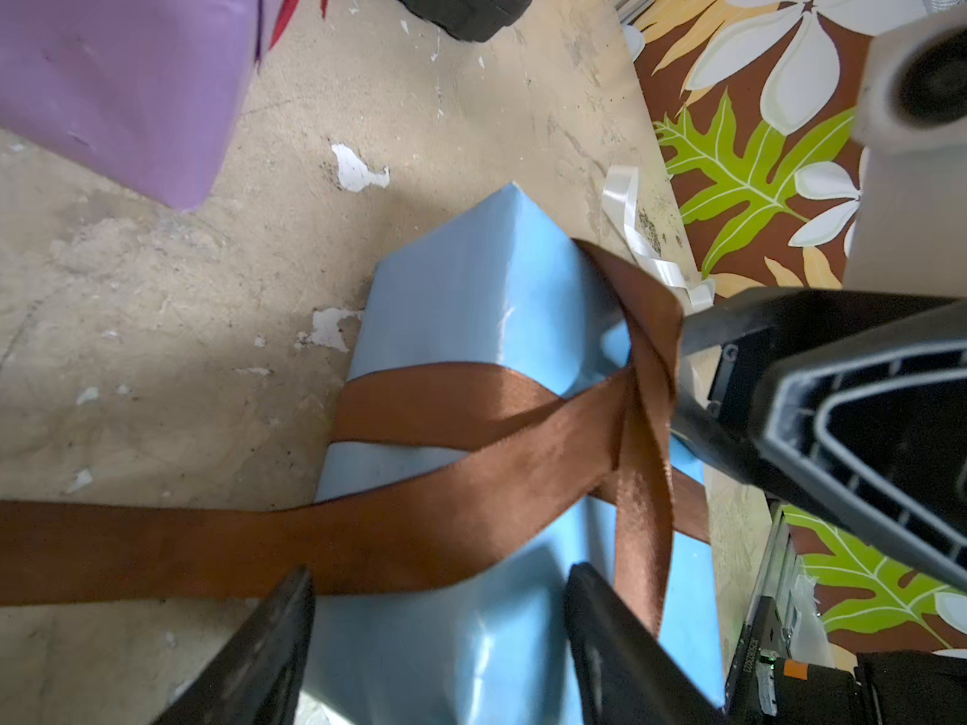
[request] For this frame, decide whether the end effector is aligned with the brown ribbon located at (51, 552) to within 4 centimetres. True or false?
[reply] false
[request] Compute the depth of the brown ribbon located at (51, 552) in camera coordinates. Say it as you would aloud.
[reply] nine centimetres
